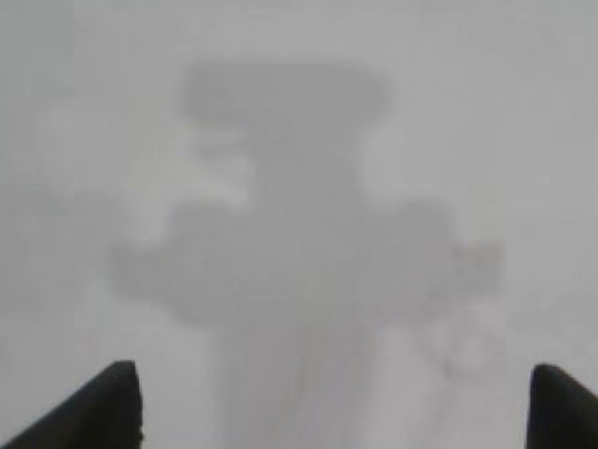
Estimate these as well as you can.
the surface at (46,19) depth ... 28.7 cm.
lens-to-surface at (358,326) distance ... 30.8 cm.
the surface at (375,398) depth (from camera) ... 31.2 cm.
